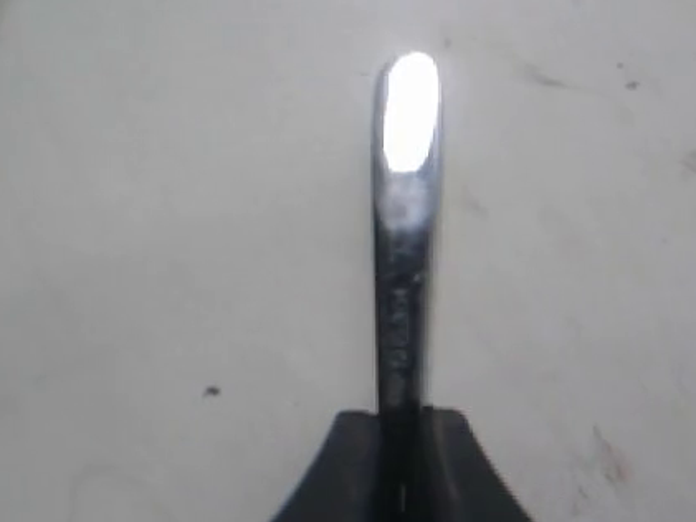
Looking through the camera, the spot at pixel (x=410, y=443) is about 10.4 cm away.
Of the spot at pixel (x=415, y=433) and the spot at pixel (x=316, y=303), the more distant from the viewpoint is the spot at pixel (x=316, y=303).
From where the picture was taken, the spot at pixel (x=232, y=40) is about 12.9 cm away.
The spot at pixel (x=5, y=440) appears at a camera distance of 13.7 cm.
The range from the camera to the spot at pixel (x=519, y=512) is 8.7 cm.
